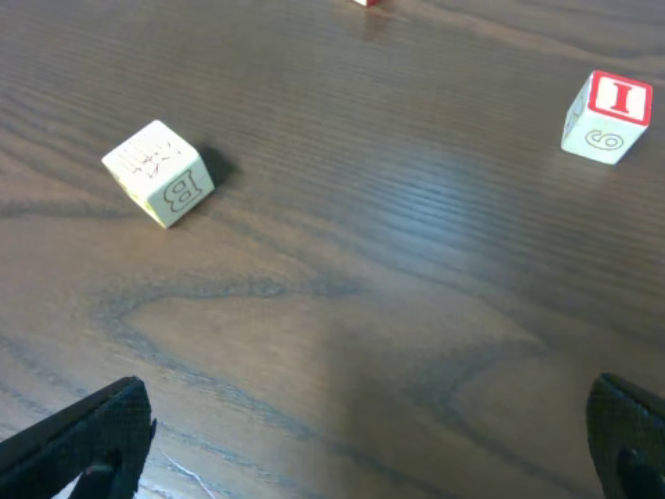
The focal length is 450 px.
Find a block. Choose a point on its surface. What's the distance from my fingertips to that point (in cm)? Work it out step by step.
Where the fingertips would meet: pixel (360, 412), depth ≈ 9.5 cm
Block: pixel (610, 110), depth ≈ 21.1 cm
Forward = object depth - fingertip depth = 21.1 - 9.5 = 11.6 cm
Right of the fingertips ≈ 11.8 cm
Down from the fingertips ≈ -10.0 cm
Straight-line distance = sqrt(forward^2 + right^2 + down^2) = sqrt(11.6^2 + 11.8^2 + (-10.0)^2) = 19.3 cm
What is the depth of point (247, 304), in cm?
19.4
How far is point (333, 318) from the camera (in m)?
0.193
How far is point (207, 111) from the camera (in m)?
0.242
